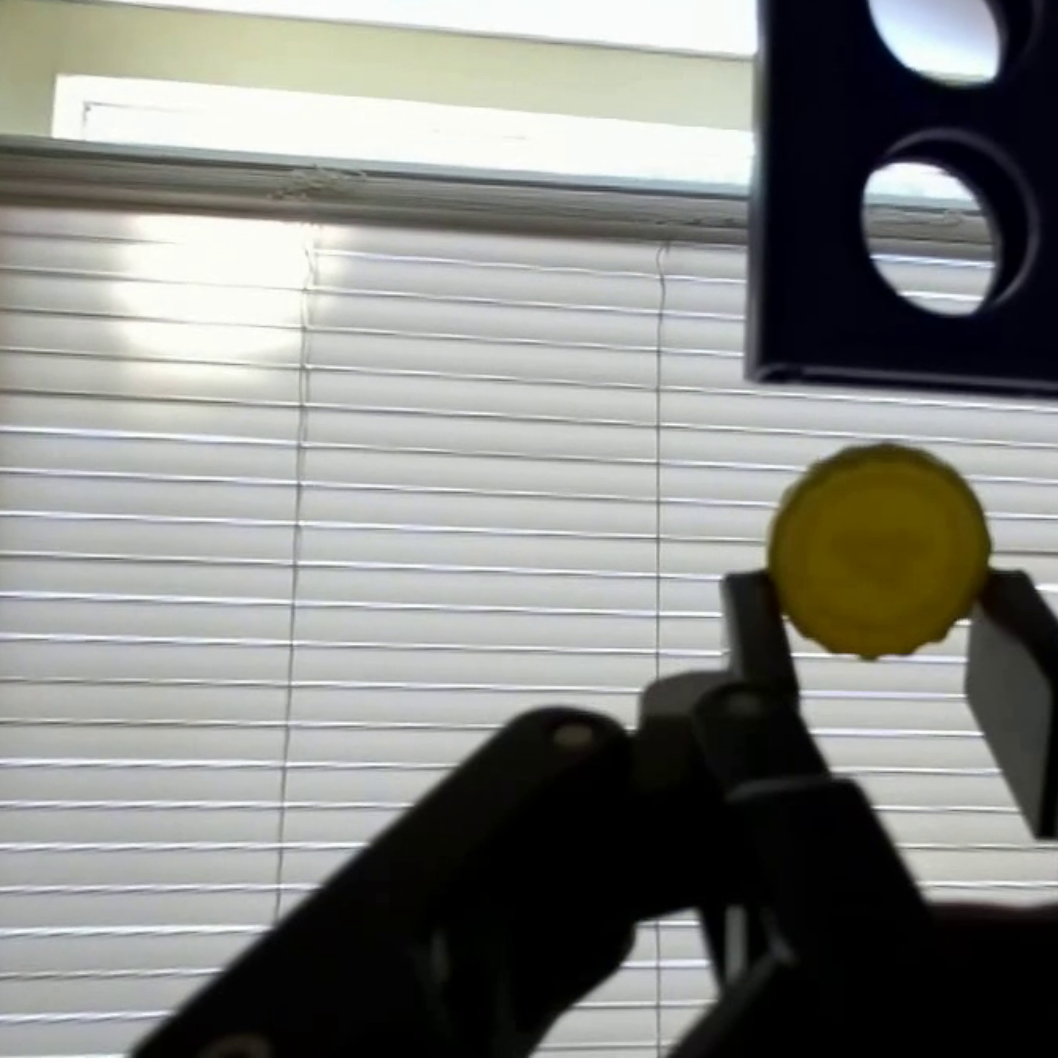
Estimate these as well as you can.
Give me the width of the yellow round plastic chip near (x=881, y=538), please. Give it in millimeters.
30
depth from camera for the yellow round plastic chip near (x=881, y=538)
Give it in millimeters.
158
